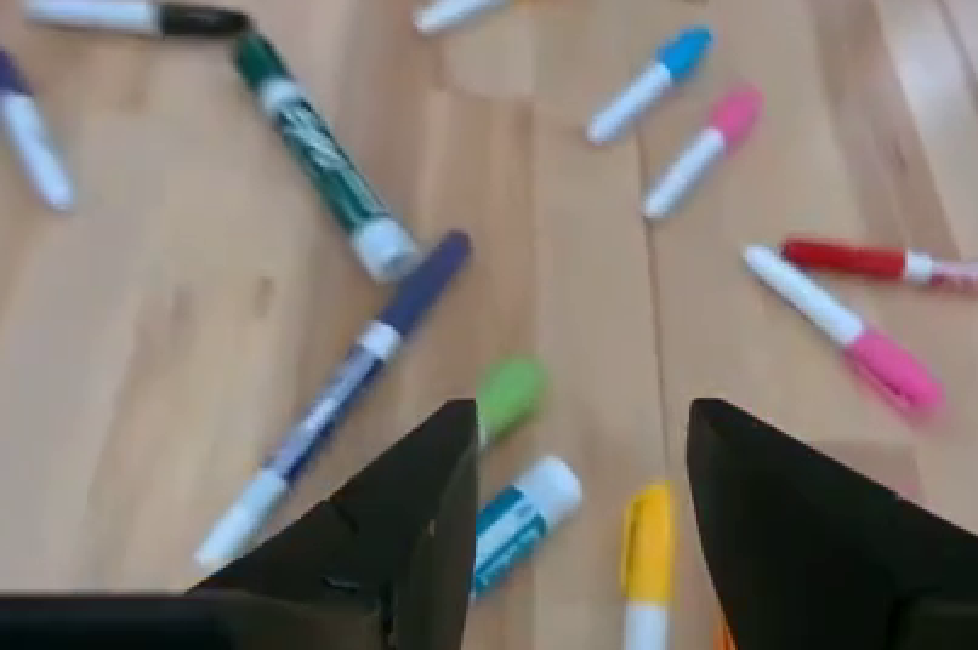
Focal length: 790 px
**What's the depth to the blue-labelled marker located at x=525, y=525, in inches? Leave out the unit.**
8.9

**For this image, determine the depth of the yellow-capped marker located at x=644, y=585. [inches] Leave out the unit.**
8.9

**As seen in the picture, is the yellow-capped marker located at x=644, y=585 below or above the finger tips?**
below

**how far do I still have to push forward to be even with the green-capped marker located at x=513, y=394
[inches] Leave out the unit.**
5.0

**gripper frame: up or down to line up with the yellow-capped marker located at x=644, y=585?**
down

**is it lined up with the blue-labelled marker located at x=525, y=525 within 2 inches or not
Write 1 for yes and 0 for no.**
0

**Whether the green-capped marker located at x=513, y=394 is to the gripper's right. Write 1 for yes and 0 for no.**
0

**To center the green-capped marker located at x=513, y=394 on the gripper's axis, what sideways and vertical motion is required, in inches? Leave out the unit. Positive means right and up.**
-0.5, -2.2

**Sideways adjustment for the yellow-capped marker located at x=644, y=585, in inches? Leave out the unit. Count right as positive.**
+1.0

